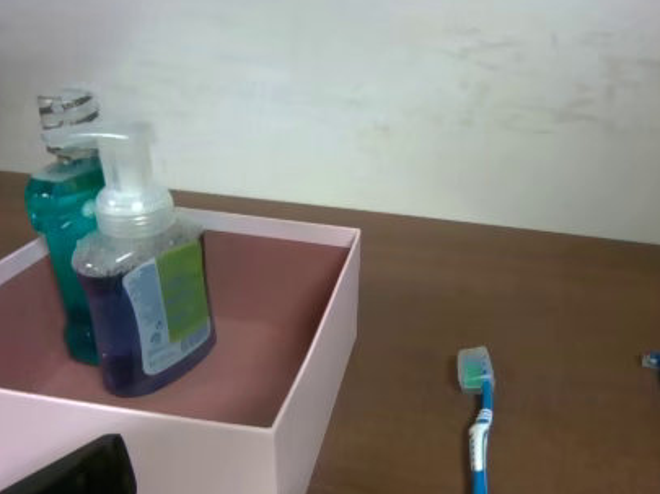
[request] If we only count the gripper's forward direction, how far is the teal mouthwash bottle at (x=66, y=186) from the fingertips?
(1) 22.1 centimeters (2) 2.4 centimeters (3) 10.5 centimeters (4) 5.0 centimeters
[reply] (1) 22.1 centimeters
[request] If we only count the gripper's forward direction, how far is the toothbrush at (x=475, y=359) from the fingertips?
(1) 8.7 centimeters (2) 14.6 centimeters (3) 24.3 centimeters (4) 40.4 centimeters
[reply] (3) 24.3 centimeters
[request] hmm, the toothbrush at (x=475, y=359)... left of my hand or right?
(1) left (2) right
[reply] (2) right
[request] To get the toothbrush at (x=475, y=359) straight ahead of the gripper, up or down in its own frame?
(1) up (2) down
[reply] (2) down
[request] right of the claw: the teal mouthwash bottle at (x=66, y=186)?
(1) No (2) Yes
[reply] (1) No
